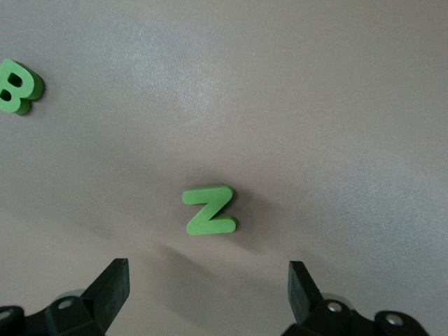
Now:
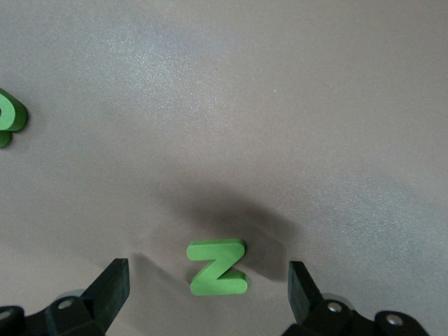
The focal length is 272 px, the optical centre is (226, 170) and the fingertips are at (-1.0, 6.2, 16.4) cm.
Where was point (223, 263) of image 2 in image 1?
[214, 205]
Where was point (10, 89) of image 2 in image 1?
[29, 63]
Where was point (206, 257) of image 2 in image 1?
[199, 201]
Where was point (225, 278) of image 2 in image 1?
[216, 219]
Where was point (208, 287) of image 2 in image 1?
[202, 227]
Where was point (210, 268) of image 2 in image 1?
[203, 210]
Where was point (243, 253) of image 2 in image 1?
[231, 197]
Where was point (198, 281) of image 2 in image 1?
[193, 222]
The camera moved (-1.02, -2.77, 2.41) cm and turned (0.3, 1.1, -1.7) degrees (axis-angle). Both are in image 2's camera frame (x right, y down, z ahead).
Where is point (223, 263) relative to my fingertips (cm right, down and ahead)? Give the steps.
In image 1: (214, 205)
Lens distortion: small
With the camera's turn undone = (214, 205) rotated by (-0.3, -1.1, 1.7) degrees = (208, 206)
Parallax in y = 206 − 263 = -57 px
Pixels from centre = 206 − 170 = 36 px
Depth = (focal length × move down − pixels from centre × move ahead) / parallax = (272 × (-2.77) − 36 × 2.41) / (-57) = (-753.44 − 86.76) / (-57) = -840.2 / (-57) = 14.7 cm
Right of the camera = (x − centre x) × depth / focal length = (223 − 226) × 14.7 / 272 = -0.2 cm
Down from the camera = (y − centre y) × depth / focal length = (263 − 170) × 14.7 / 272 = 5.0 cm
Offset = (right, down, depth) − fingertips = (-0.2, 5.0, 14.7) − (-1.0, 6.2, 16.4) = (0.8, -1.2, -1.7) cm
Would the fingertips close on that exact spot? maybe
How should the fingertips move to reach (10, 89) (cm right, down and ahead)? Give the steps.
In image 1: (29, 63)
Lens distortion: small
With the camera's turn undone = (29, 63) rotated by (-0.3, -1.1, 1.7) degrees = (25, 57)
Parallax in y = 57 − 89 = -32 px
Pixels from centre = 57 − 170 = -113 px
Depth = (focal length × move down − pixels from centre × move ahead) / parallax = (272 × (-2.77) − (-113) × 2.41) / (-32) = (-753.44 − (-272.33)) / (-32) = -481.11 / (-32) = 15.0 cm
Right of the camera ≈ -12.0 cm
Down from the camera ≈ -4.6 cm
Offset = (right, down, depth) − fingertips = (-12.0, -4.6, 15.0) − (-1.0, 6.2, 16.4) = (-11.0, -10.8, -1.4) cm
Would the fingertips close on that exact spot? no
